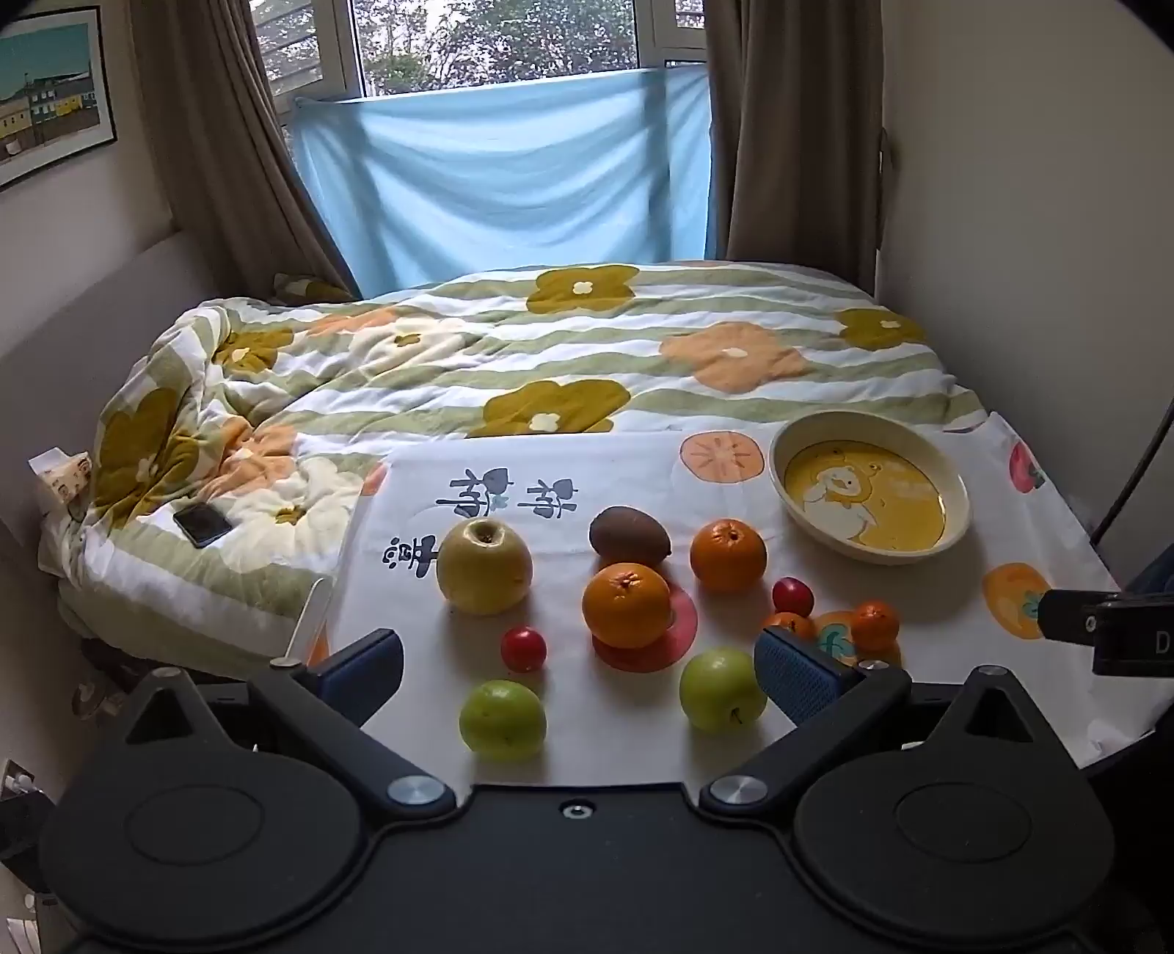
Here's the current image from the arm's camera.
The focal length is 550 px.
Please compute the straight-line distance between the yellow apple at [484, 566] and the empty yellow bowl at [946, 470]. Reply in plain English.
About 43.7 cm, straight-line.
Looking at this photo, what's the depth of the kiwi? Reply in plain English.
Close to 42.4 cm.
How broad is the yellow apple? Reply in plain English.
7.1 cm
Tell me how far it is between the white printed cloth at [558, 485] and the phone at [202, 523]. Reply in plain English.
71.2 cm
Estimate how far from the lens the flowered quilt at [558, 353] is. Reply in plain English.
The flowered quilt sits about 108.7 cm away.
